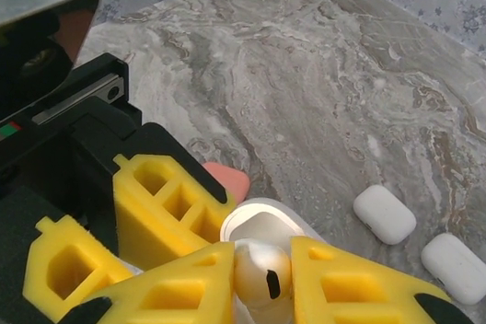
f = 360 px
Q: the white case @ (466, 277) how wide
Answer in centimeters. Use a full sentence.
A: In reality, the white case @ (466, 277) is 4.1 centimeters wide.
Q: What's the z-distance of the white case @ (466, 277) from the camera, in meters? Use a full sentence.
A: The white case @ (466, 277) appears at a camera distance of 0.320 meters.
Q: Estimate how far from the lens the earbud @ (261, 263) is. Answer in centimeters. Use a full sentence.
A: The camera is separated from the earbud @ (261, 263) by 8.1 centimeters.
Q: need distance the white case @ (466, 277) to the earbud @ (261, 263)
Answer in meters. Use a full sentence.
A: The real-world distance between the white case @ (466, 277) and the earbud @ (261, 263) is approximately 0.322 meters.
